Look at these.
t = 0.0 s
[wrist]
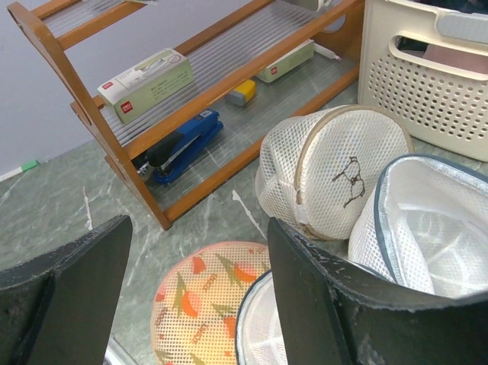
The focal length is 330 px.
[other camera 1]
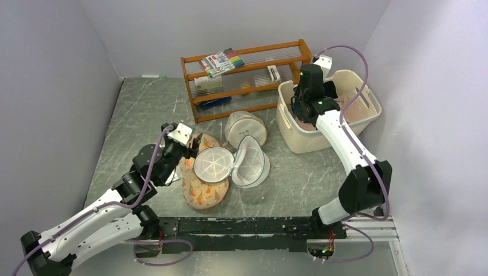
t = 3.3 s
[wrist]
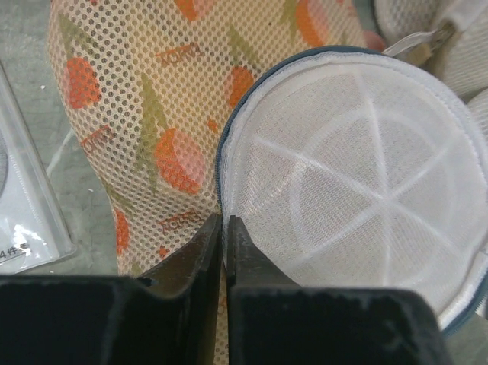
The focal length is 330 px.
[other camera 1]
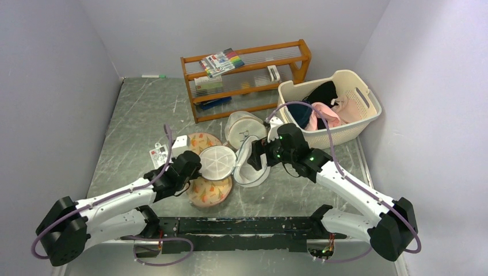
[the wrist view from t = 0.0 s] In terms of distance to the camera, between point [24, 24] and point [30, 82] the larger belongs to point [30, 82].
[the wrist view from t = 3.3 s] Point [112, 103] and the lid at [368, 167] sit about 12.2 cm from each other.
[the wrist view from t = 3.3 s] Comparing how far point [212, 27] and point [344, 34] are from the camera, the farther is point [344, 34].
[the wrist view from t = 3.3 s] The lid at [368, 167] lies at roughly 16.1 cm from the camera.
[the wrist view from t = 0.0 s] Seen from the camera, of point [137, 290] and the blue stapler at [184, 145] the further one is the blue stapler at [184, 145].
